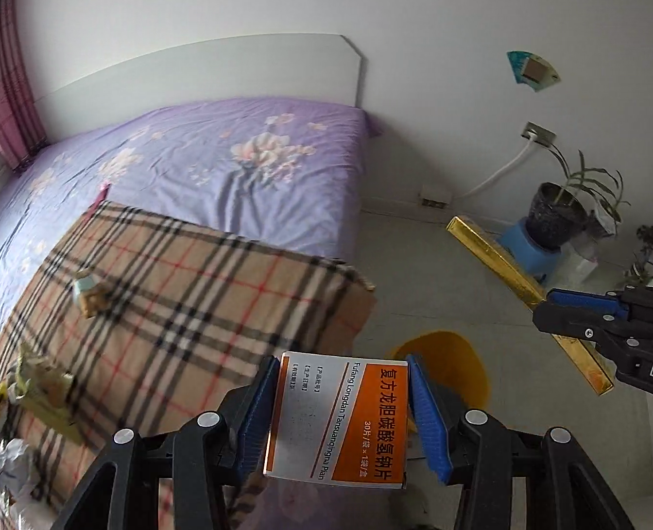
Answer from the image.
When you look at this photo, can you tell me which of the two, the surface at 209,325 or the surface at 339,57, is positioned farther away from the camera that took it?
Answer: The surface at 339,57.
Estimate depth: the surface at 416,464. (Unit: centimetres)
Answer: 72.0 cm.
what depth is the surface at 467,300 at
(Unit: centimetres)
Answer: 109.8 cm.
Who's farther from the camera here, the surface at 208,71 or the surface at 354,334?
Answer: The surface at 208,71.
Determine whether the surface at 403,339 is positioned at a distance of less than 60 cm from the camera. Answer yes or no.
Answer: No.
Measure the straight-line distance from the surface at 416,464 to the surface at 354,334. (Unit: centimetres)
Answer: 78.1 cm.
